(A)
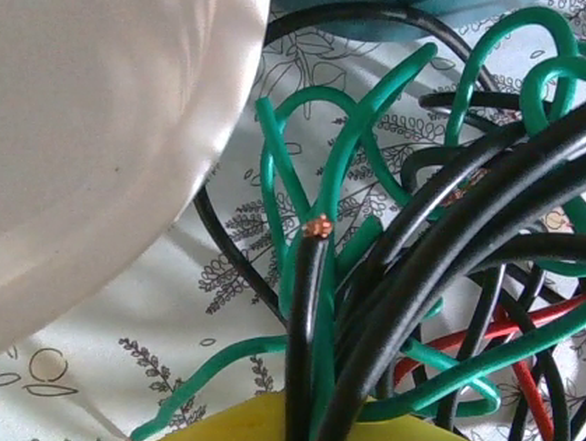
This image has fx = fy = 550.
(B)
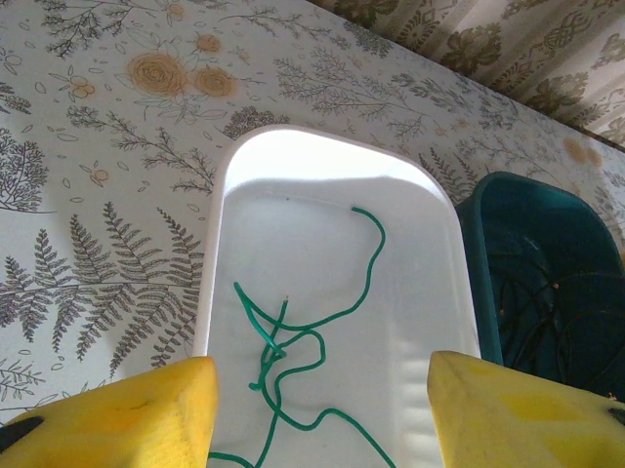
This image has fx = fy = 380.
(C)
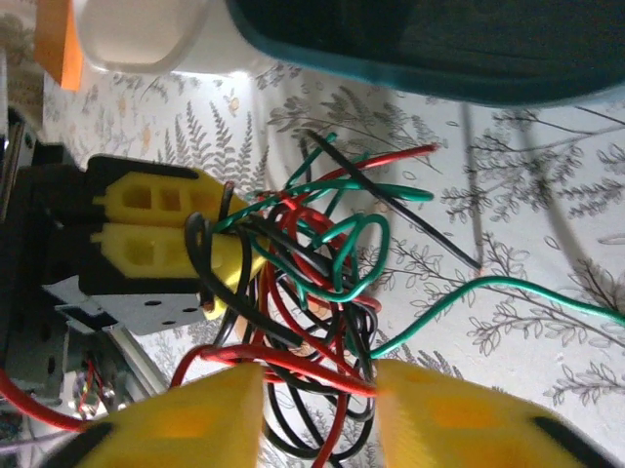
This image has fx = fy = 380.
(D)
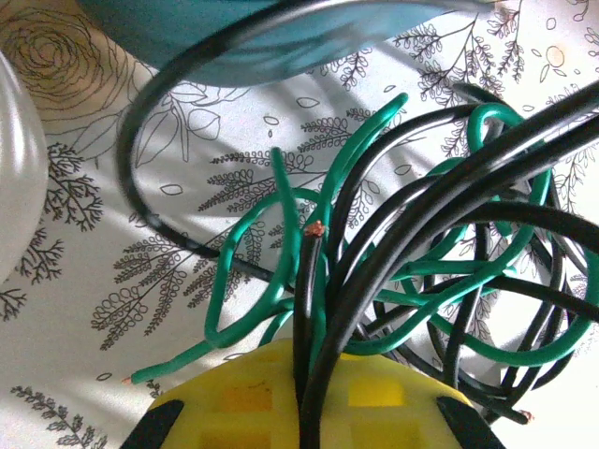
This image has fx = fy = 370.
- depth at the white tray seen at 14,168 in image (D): 8.4 cm
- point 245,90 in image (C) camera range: 23.5 cm
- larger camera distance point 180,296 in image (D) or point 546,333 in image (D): Point 546,333 in image (D)
